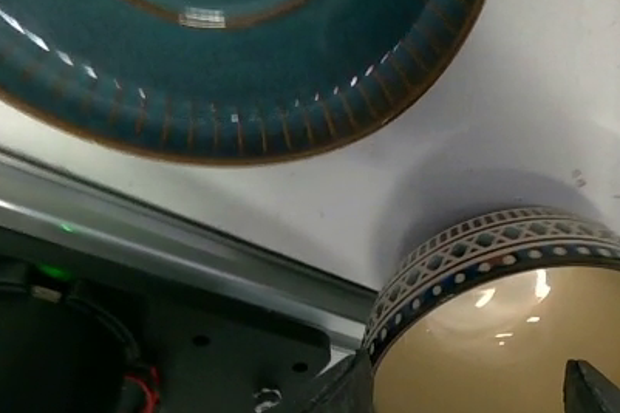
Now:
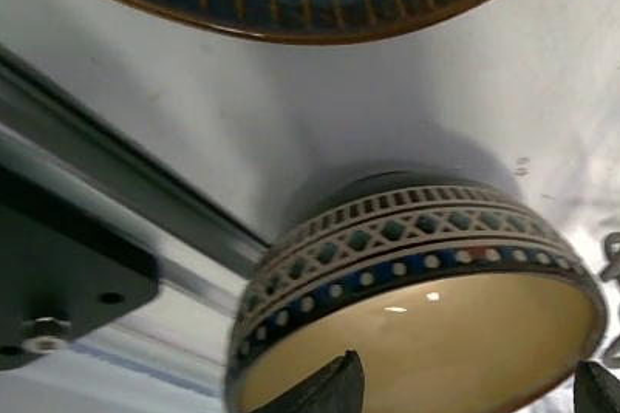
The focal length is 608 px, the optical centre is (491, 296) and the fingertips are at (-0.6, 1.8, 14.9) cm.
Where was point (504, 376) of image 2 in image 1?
out of view
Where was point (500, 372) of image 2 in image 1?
[616, 360]
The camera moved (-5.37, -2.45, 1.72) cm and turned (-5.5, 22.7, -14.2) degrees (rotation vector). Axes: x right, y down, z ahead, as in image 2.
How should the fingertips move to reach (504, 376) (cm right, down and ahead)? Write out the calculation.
Same point in image 1: out of view, so can't triangulate
Depth ≈ 21.8 cm
Right of the camera = (x - centre x) × depth / focal length = (504 - 491) × 21.8 / 608 = 0.5 cm
Down from the camera = (y - centre y) × depth / focal length = (376 - 296) × 21.8 / 608 = 2.9 cm
From the fingertips = (right, down, depth) - fingertips = (0.5, 2.9, 21.8) - (-0.6, 1.8, 14.9) = (1.1, 1.1, 6.9) cm
Would closing now pinch that exact spot? no
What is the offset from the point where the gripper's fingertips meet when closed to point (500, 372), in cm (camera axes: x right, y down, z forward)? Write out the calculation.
Same point in image 1: (616, 360)
Lens distortion: small
Corrected for the turn = (616, 360) rotated by (5.5, -22.7, 14.2) degrees = (362, 300)
Disparity in x = 362 - 500 = -138 px
Pixels from centre = 362 - 491 = -129 px
Depth = (focal length × move right - pixels from centre × move ahead) / disparity = (608 × (-5.37) - (-129) × 1.72) / (-138) = (-3264.96 - (-221.88)) / (-138) = -3043.08 / (-138) = 22.1 cm
Right of the camera = (x - centre x) × depth / focal length = (500 - 491) × 22.1 / 608 = 0.3 cm
Down from the camera = (y - centre y) × depth / focal length = (372 - 296) × 22.1 / 608 = 2.8 cm
From the fingertips = (right, down, depth) - fingertips = (0.3, 2.8, 22.1) - (-0.6, 1.8, 14.9) = (0.9, 1.0, 7.2) cm
Would closing now pinch that exact spot? no
